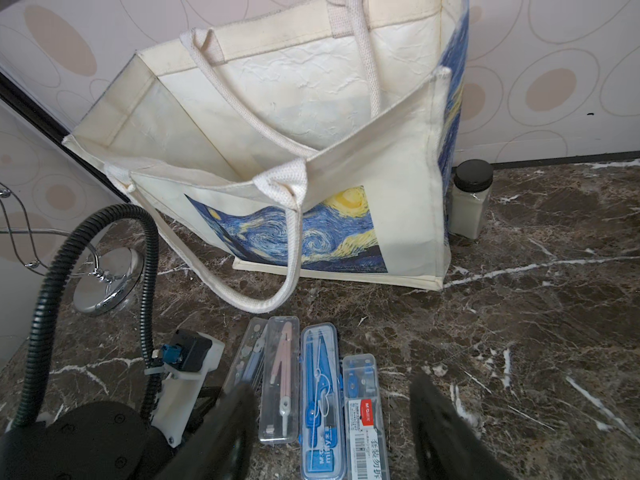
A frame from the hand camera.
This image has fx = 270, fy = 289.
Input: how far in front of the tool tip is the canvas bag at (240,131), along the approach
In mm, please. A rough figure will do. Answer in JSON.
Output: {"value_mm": 345}
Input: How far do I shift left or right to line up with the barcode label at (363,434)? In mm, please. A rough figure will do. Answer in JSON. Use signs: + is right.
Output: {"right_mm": 33}
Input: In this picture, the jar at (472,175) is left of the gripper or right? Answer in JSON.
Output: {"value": "right"}
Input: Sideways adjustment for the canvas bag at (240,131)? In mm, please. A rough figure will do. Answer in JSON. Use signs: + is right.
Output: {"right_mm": -133}
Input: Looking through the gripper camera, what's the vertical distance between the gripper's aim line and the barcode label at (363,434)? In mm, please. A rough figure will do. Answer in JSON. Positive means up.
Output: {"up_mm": -215}
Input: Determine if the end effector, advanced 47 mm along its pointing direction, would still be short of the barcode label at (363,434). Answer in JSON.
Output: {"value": true}
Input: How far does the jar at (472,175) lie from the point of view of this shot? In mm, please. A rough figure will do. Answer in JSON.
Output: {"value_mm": 326}
